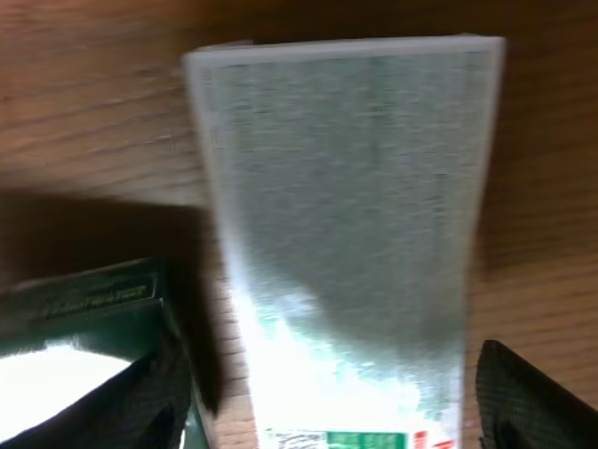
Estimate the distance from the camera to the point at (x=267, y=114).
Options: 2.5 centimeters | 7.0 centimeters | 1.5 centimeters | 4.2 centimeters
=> 7.0 centimeters
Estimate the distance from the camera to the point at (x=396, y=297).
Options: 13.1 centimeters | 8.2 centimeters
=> 8.2 centimeters
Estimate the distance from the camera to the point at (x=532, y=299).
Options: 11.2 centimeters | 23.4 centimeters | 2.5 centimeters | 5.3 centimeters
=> 11.2 centimeters
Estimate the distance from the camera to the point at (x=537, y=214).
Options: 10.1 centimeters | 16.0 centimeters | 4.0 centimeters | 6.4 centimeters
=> 10.1 centimeters
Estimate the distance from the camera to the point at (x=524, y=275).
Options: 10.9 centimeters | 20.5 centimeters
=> 10.9 centimeters
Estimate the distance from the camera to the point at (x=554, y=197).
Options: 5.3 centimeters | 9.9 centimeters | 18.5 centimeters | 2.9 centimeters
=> 9.9 centimeters
